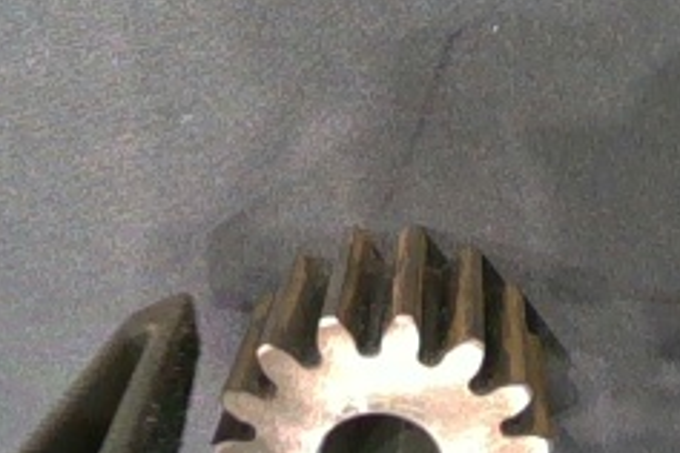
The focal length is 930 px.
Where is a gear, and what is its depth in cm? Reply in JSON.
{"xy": [383, 437], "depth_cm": 12.1}
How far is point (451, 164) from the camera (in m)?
0.12
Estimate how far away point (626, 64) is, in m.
0.11
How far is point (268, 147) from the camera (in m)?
0.12
